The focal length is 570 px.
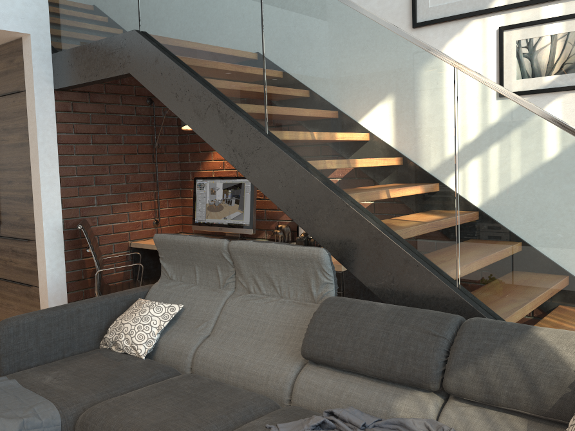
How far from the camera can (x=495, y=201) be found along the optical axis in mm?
2330

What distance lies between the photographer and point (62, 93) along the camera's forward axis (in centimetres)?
436

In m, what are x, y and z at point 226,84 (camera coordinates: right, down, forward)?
(-0.35, -0.74, 3.21)

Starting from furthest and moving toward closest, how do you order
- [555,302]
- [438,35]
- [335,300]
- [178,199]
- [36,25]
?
[178,199], [36,25], [438,35], [335,300], [555,302]

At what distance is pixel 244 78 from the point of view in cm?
312

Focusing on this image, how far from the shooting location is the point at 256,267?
117 inches

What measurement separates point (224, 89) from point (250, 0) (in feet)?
1.65

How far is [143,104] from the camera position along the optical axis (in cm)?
494

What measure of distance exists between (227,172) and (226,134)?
5.66 ft

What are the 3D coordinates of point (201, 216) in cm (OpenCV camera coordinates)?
(-74, 1, 489)

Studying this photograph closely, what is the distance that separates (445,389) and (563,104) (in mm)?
1921

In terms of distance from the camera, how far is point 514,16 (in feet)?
10.9

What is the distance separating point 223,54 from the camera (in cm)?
320

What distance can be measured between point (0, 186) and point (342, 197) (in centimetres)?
327

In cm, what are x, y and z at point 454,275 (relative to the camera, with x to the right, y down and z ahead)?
(71, 26, 247)

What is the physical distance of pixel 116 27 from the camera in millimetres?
3806

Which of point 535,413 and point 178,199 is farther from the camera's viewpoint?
point 178,199

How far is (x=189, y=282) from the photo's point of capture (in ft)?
10.9

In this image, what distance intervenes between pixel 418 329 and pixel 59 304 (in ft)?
10.3

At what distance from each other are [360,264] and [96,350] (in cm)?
151

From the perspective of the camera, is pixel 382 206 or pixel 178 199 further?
pixel 178 199

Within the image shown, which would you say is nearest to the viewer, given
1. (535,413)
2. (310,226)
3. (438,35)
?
(535,413)
